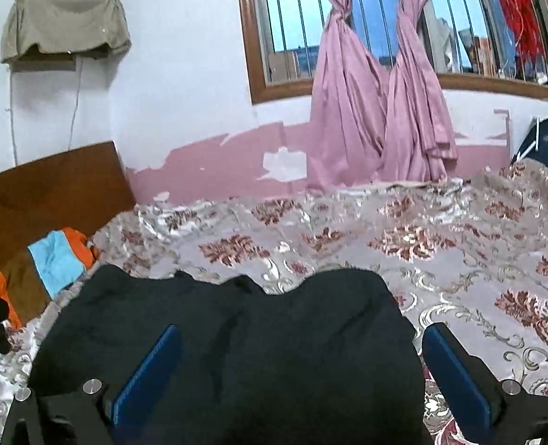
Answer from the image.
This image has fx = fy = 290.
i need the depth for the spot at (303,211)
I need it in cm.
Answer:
Approximately 101.3 cm.
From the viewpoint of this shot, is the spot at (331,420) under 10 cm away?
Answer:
No.
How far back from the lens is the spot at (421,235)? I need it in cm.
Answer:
The camera is 57.3 cm from the spot at (421,235).
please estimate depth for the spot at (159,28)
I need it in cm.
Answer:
About 126.4 cm.
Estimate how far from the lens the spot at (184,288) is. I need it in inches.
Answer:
15.2 in from the camera.
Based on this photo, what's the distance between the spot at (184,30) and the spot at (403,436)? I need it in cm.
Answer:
I'd say 172.9 cm.
